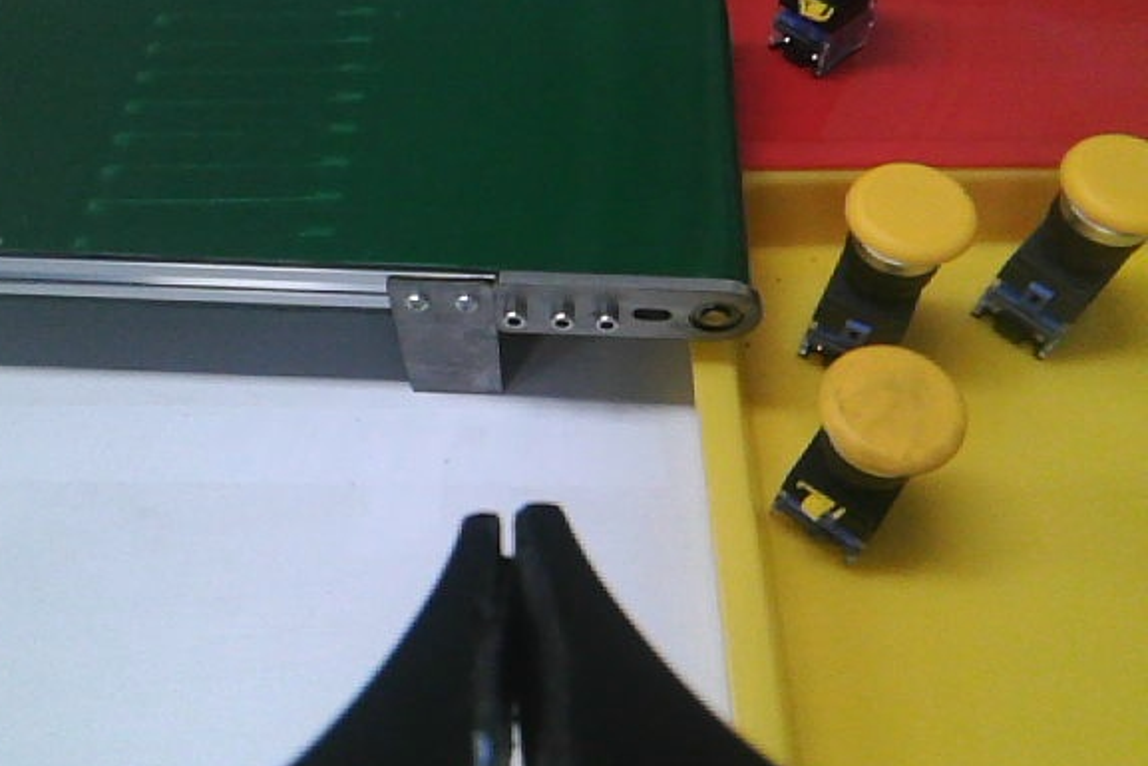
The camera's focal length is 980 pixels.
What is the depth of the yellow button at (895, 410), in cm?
25.4
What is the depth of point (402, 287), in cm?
30.4
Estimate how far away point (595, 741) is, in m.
0.069
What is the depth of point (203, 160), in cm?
32.4
